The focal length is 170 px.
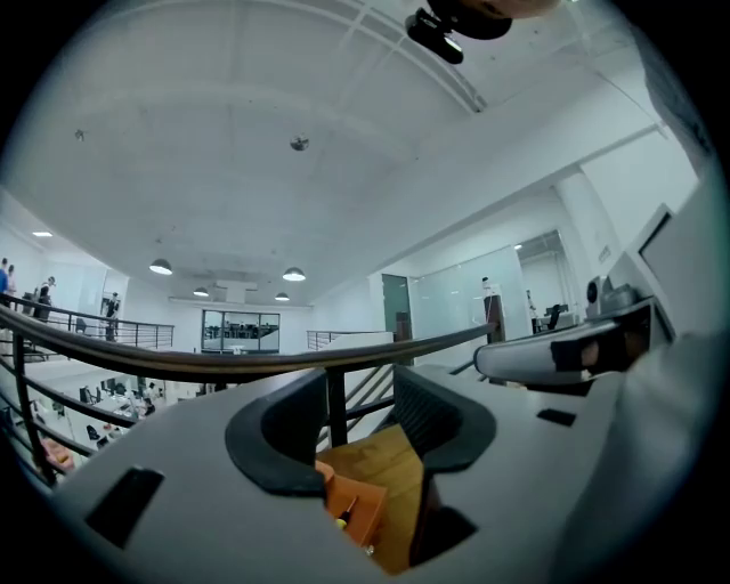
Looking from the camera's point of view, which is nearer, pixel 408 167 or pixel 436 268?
pixel 408 167

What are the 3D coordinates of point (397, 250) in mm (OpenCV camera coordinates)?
(528, -552, 2463)

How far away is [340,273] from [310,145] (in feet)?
8.65

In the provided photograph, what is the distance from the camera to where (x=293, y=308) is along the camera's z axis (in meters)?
6.85

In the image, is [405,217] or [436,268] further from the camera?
[436,268]

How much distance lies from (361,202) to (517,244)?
3.11 meters

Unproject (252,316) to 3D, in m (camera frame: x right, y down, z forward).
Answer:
(-4.231, 1.122, 5.982)

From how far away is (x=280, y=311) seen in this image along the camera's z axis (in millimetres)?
6442

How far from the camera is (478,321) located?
3102 millimetres

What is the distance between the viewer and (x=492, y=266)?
9.661 ft

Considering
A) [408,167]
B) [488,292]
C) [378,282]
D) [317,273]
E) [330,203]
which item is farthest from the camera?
[317,273]

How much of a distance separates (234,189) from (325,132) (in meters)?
1.87

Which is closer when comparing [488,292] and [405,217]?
[488,292]

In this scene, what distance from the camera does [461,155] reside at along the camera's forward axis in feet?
5.15

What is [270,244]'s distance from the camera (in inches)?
161.71

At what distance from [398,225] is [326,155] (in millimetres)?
1475

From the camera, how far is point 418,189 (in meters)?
2.13

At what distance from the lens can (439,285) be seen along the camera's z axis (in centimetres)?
400.4

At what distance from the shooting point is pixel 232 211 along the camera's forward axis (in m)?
2.80

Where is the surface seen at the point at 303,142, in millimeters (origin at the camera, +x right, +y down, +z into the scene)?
(-560, -1423, 1328)

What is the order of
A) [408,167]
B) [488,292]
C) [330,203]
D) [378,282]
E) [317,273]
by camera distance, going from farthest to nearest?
[317,273]
[378,282]
[330,203]
[408,167]
[488,292]

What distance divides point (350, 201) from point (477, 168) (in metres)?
2.24

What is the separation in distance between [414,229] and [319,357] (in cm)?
215.3
